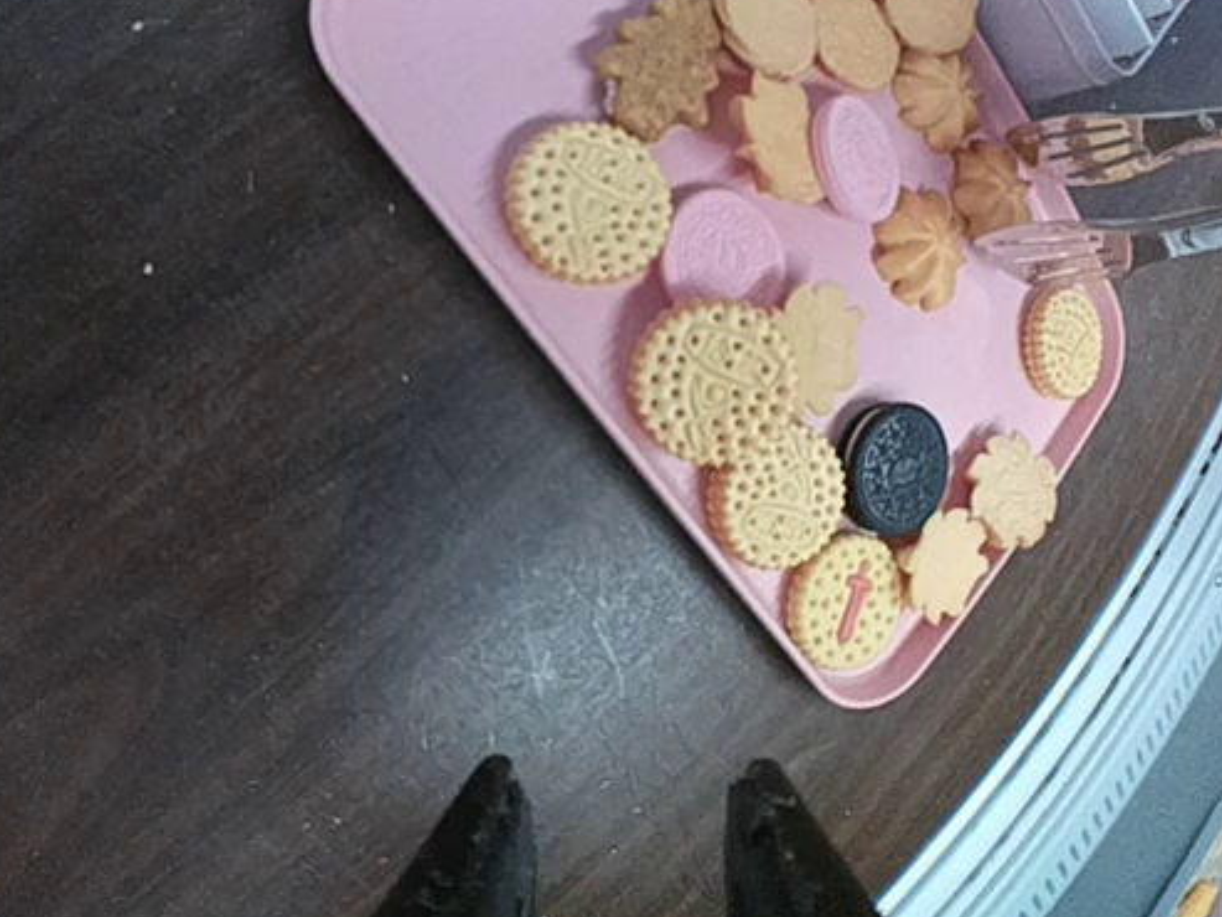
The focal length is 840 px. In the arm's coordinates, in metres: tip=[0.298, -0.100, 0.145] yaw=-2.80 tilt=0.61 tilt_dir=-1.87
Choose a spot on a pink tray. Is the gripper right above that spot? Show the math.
Pink tray: at (464, 6)
Going straight down, the gripper lands at: (434, 579)
Error right in the image ~ 0.003 m
Error up in the image ~ 0.163 m
Image right, in the arm's axes = (cos(yaw), sin(yaw)) = (cos(-2.80), sin(-2.80)) = (-0.942, -0.335)
Image up, in the arm's axes = (-sin(yaw), cos(yaw)) = (0.335, -0.942)
Move = error right * image right + error up * image up = 0.003 * (-0.942, -0.335) + 0.163 * (0.335, -0.942) = (0.052, -0.155) m
Goal = tip + move = (0.298, -0.100) + (0.052, -0.155) = (0.350, -0.255) m
Length of the move = sqrt(0.052**2 + (-0.155)**2) = 0.163 m
Lined up (within 0.02 m)? 0.163 >= 0.02, so no
